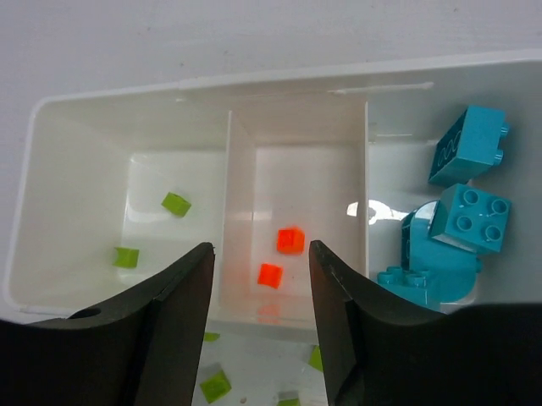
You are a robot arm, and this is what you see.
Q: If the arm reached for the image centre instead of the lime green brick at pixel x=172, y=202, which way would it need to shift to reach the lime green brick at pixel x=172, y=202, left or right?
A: left
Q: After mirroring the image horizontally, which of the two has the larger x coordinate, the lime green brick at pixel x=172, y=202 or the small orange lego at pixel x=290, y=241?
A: the lime green brick
